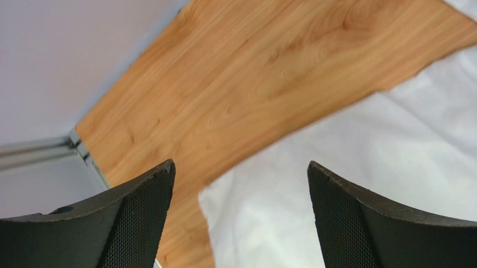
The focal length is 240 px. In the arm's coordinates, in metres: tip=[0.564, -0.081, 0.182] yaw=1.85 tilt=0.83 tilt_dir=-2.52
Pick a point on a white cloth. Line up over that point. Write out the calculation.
White cloth: pixel (396, 143)
Where the gripper would land: (288, 139)
Offset right in the picture ≈ 0.118 m
Offset up in the picture ≈ 0.001 m
Picture right, in the arm's axes = (cos(yaw), sin(yaw)) = (cos(1.85), sin(1.85)) = (-0.276, 0.961)
Picture up, in the arm's axes = (-sin(yaw), cos(yaw)) = (-0.961, -0.276)
Move = offset right · picture right + offset up · picture up = 0.118 · (-0.276, 0.961) + 0.001 · (-0.961, -0.276) = (-0.034, 0.113) m
Goal = tip + move = (0.564, -0.081) + (-0.034, 0.113) = (0.530, 0.032) m
Length of the move = √((-0.034)² + 0.113²) = 0.118 m
Lined up before moving (within 0.02 m)? 0.118 ≥ 0.02, so no
